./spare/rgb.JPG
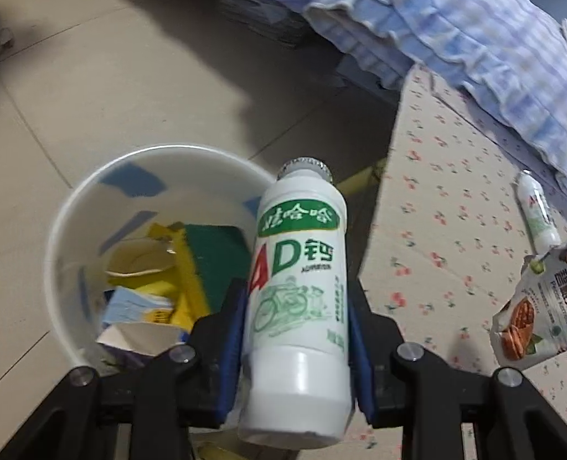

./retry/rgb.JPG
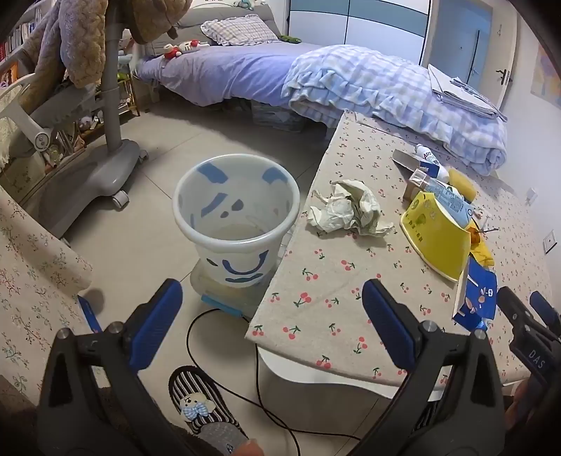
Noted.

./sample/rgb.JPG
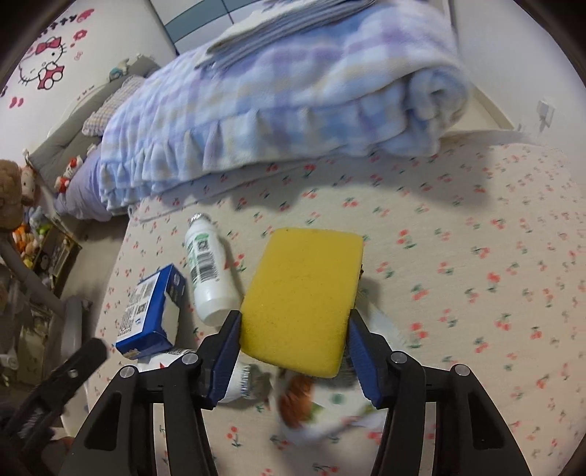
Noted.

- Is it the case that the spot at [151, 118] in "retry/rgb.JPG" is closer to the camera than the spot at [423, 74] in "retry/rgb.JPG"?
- no
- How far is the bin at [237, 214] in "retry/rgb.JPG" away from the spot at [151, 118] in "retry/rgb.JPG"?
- roughly 123.6 cm
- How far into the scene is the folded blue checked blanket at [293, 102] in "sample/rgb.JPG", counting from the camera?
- roughly 16.7 cm
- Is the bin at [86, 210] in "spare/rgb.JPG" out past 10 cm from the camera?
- yes
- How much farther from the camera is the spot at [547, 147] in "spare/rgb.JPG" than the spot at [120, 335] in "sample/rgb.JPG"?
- 21.9 cm
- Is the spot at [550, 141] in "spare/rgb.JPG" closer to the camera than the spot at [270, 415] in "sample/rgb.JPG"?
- no
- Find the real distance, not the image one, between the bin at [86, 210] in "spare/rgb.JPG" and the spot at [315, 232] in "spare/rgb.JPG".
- roughly 15.7 cm
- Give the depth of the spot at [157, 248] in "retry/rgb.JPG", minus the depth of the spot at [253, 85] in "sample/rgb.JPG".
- 41.5 cm
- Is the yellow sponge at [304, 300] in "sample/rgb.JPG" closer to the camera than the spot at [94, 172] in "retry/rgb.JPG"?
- yes
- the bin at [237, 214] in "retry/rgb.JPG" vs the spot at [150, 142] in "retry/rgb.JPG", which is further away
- the spot at [150, 142] in "retry/rgb.JPG"
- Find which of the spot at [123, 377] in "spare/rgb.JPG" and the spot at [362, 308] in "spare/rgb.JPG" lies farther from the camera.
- the spot at [362, 308] in "spare/rgb.JPG"
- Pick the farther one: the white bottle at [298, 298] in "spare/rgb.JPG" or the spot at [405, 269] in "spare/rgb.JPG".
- the spot at [405, 269] in "spare/rgb.JPG"
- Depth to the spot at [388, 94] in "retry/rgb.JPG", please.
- roughly 42.9 cm
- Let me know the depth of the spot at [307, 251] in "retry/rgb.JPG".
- roughly 23.9 cm
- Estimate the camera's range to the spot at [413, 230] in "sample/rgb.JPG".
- roughly 17.6 cm
